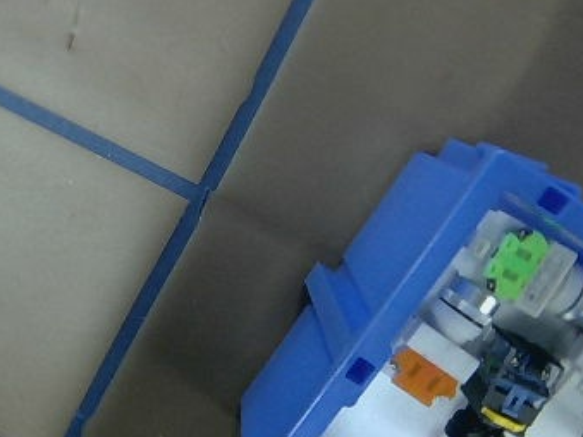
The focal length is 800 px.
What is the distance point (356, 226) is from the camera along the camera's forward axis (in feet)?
1.470

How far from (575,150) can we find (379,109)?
0.107 metres

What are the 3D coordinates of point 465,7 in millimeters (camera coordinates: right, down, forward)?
(89, -110, 428)

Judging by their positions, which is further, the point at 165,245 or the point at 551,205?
the point at 165,245

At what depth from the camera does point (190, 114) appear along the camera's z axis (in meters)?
0.429

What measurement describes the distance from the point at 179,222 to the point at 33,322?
104 mm

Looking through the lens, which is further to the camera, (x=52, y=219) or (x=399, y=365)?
(x=52, y=219)

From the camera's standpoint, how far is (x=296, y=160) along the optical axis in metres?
0.438

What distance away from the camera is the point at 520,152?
1.460 feet

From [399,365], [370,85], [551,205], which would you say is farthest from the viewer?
[370,85]

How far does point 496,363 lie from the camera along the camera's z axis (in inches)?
16.04

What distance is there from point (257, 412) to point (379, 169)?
14.6cm

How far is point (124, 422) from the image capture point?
463 millimetres

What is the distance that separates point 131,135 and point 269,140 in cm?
7.5

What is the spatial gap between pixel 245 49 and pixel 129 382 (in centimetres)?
20.2

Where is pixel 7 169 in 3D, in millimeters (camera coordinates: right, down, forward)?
(-157, -27, 428)

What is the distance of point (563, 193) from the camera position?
0.313 meters

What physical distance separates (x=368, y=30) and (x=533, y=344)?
0.184 meters

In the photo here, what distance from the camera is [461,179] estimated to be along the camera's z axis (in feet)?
1.171

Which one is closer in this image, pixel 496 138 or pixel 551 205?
pixel 551 205

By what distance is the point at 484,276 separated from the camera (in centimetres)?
40.5

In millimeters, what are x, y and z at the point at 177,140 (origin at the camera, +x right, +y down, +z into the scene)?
(-62, -43, 431)

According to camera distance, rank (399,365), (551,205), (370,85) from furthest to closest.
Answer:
1. (370,85)
2. (399,365)
3. (551,205)
